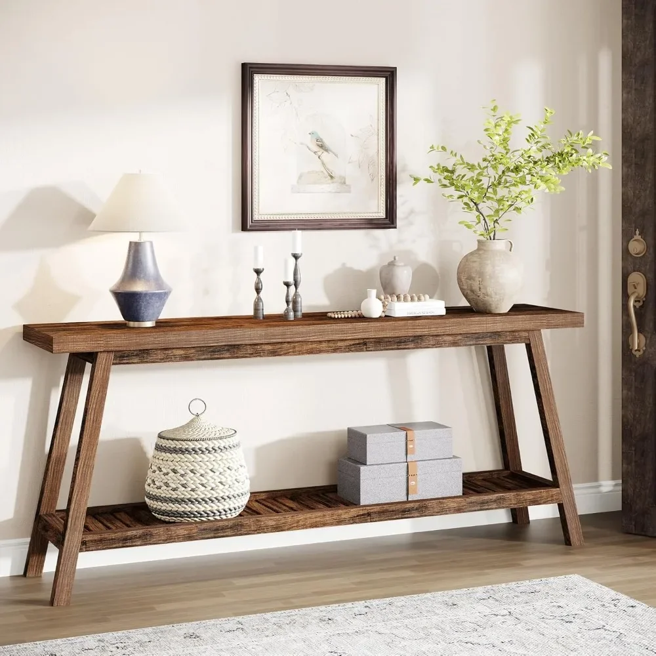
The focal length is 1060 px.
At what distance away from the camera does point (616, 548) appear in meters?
3.94

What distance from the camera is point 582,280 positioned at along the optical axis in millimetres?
4391

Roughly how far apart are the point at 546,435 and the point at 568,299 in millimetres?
678

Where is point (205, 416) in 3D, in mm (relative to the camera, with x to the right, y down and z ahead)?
(-453, 325, 3893)

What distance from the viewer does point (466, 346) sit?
13.8 ft

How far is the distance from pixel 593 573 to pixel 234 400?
1.42 metres

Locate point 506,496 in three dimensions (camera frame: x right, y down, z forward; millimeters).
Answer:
(654, 616, 3869)

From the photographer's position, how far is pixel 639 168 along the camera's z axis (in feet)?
13.3

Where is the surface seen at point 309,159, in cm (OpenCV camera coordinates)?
(-7, -63, 394)

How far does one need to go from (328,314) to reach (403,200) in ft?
1.95

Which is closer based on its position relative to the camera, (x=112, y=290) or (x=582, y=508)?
(x=112, y=290)

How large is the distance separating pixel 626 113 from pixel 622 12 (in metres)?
0.39

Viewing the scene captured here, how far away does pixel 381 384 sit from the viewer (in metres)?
4.14

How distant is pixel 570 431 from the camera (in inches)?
175

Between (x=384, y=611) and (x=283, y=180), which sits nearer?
(x=384, y=611)

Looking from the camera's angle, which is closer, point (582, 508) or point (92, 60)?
point (92, 60)

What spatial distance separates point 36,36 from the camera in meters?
3.58

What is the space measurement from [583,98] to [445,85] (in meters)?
0.62

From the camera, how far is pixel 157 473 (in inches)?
140

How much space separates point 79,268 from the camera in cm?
370

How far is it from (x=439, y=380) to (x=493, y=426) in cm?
31
